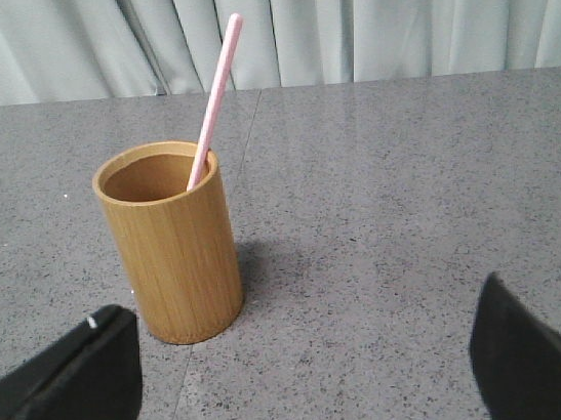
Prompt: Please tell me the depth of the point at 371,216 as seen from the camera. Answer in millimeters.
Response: Approximately 483 millimeters.

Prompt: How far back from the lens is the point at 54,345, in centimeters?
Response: Approximately 9.5 centimeters.

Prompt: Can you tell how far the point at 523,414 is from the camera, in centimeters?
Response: About 9.3 centimeters from the camera.

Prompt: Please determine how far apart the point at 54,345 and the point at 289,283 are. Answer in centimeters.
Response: It comes to 33.3 centimeters.

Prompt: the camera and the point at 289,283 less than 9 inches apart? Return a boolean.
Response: False

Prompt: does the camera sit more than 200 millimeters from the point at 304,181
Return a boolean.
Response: True

